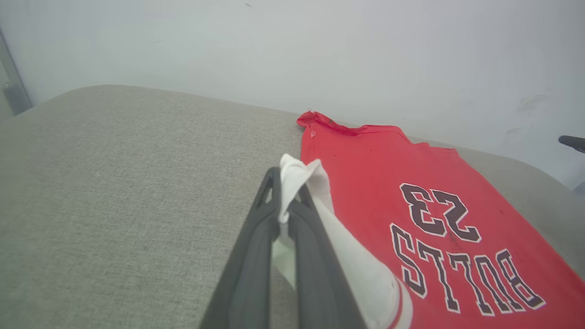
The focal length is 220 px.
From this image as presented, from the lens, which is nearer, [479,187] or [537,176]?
[479,187]

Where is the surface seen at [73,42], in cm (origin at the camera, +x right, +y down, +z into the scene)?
(-54.4, -28.8, 52.8)

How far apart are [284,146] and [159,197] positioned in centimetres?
17.4

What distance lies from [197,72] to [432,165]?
0.575 metres

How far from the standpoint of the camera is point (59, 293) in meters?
0.146

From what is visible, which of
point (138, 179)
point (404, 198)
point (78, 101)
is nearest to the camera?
point (138, 179)

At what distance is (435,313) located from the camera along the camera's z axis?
0.182 metres

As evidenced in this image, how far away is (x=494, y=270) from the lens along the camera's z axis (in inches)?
9.02

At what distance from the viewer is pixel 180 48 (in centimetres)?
54.3

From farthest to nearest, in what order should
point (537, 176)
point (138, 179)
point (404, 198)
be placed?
point (537, 176)
point (404, 198)
point (138, 179)

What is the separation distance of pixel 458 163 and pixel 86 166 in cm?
55.6

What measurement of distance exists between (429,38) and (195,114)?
0.567m

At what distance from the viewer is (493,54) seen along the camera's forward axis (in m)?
0.550

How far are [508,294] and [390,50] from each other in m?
0.528

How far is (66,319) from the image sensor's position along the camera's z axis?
13.8cm

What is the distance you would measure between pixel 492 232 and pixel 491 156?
32.6cm

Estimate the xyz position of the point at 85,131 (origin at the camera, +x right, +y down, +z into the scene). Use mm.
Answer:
(-266, -33, 280)

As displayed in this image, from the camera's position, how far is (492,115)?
2.133 ft

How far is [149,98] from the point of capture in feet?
1.295

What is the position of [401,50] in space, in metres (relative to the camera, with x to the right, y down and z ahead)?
(0.277, -0.266, 0.549)

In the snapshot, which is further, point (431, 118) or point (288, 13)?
point (431, 118)

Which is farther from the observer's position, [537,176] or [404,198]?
[537,176]

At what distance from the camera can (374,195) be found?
0.287 meters
